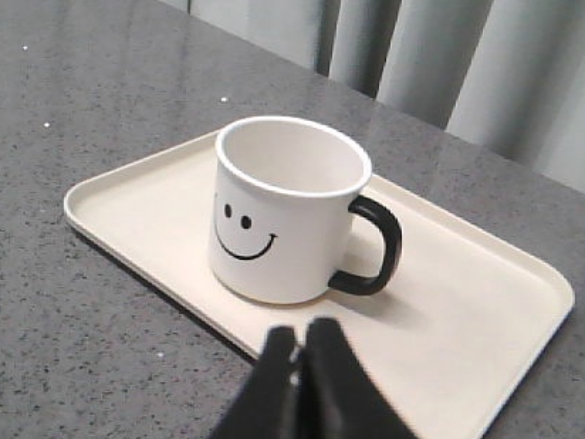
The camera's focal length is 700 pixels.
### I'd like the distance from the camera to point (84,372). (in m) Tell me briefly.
0.370 m, roughly.

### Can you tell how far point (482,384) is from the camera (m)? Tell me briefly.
Roughly 0.409 m.

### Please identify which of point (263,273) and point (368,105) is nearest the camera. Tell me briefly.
Point (263,273), by the look of it.

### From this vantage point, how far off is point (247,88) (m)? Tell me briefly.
Depth: 0.691 m.

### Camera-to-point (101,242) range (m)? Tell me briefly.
I'd say 0.437 m.

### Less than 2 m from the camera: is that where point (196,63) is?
Yes.

